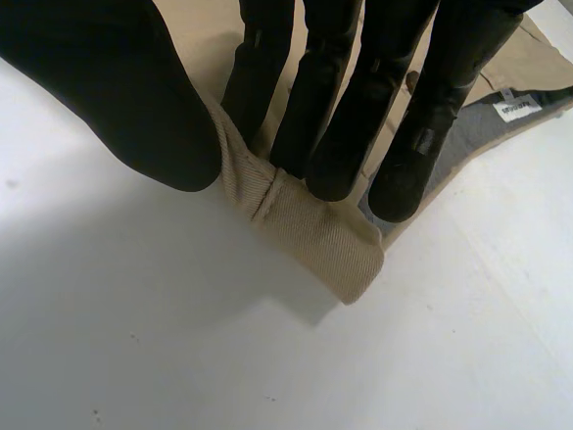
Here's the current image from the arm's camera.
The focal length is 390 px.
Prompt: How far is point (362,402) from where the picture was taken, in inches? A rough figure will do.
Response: About 6 in.

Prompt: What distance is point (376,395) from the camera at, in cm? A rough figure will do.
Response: Estimated at 15 cm.

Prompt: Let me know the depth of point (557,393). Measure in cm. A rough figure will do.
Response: Point (557,393) sits about 19 cm away.

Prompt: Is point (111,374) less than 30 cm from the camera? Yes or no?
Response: yes

